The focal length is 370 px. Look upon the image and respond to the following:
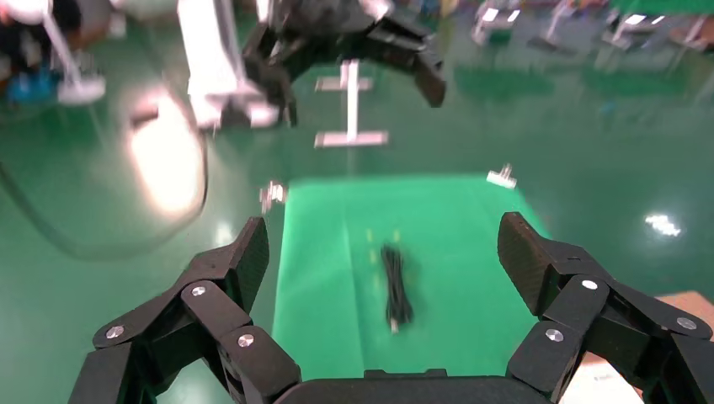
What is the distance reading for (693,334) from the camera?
0.271 ft

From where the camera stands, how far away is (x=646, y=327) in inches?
3.54

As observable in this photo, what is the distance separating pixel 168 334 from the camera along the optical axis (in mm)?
92

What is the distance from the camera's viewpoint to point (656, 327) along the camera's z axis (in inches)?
3.42

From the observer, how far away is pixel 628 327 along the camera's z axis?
0.091 m

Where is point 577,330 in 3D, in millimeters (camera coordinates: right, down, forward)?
(49, 28, 81)

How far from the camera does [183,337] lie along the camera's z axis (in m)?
0.095

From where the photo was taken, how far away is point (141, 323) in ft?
0.293

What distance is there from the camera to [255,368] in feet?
0.244

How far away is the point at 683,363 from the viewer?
0.253 ft
